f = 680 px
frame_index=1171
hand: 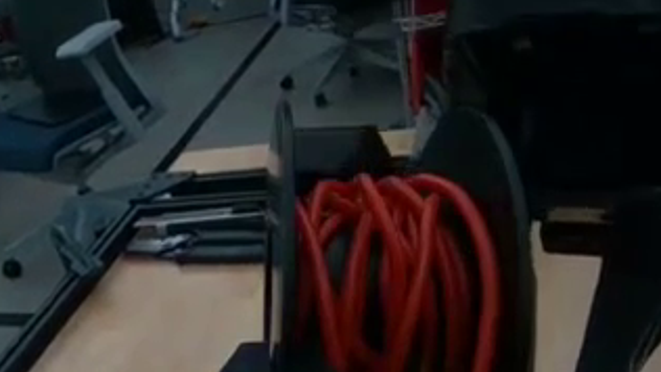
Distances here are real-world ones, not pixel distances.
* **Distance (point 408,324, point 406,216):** 2.2 centimetres.
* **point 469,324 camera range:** 12.3 centimetres.
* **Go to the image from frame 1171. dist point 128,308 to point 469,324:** 50.4 centimetres.
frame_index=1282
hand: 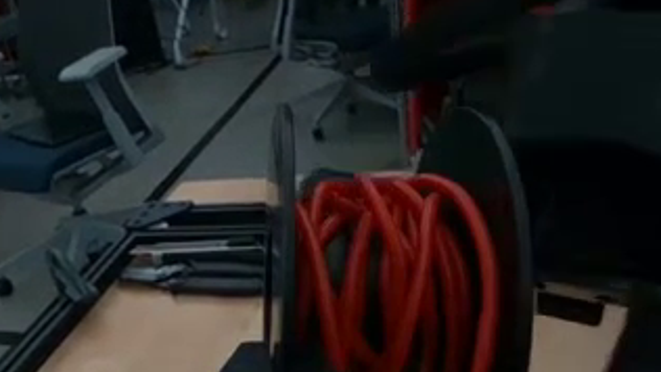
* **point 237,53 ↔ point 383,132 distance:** 222.5 centimetres.
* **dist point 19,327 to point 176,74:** 298.4 centimetres.
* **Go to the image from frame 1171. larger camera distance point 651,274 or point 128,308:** Point 128,308.
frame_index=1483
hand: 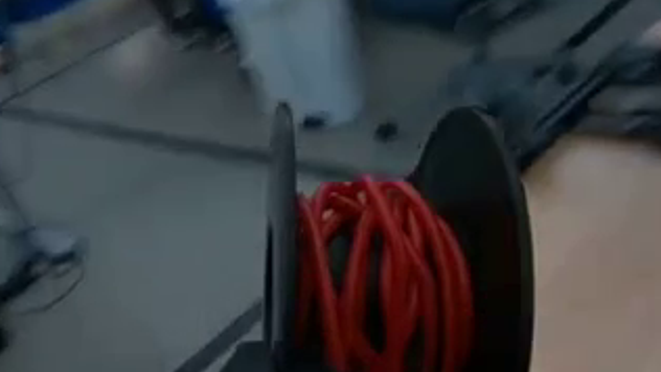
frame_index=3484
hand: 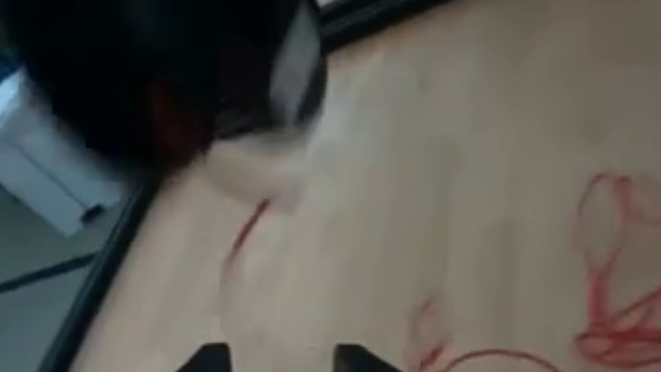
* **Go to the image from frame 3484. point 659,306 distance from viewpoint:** 33.2 centimetres.
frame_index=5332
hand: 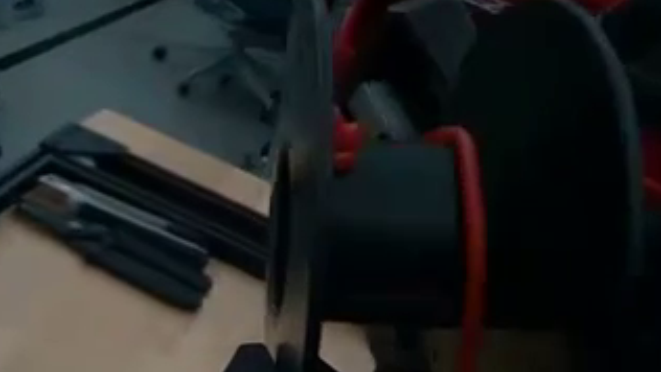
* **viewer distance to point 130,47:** 318.7 centimetres.
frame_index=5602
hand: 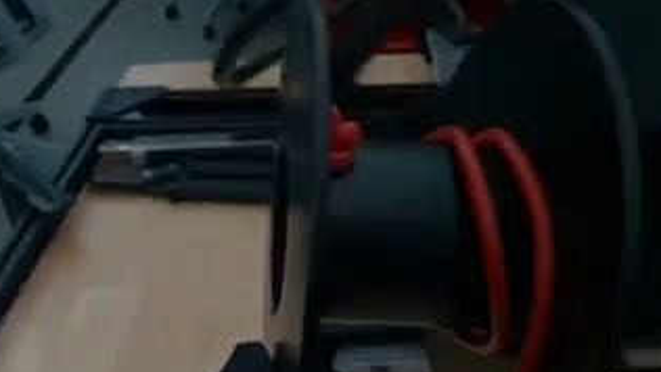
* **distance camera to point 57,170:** 50.4 centimetres.
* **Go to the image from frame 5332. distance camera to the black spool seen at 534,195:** 11.1 centimetres.
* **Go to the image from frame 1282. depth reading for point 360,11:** 310.8 centimetres.
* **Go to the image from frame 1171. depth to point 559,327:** 47.3 centimetres.
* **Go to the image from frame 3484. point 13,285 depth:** 267.7 centimetres.
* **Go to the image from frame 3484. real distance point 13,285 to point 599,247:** 276.2 centimetres.
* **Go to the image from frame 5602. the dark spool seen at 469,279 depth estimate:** 11.2 centimetres.
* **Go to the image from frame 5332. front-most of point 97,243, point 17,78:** Point 97,243.
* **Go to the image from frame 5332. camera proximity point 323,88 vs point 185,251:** Point 323,88.
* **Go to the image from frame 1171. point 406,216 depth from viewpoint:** 13.0 centimetres.
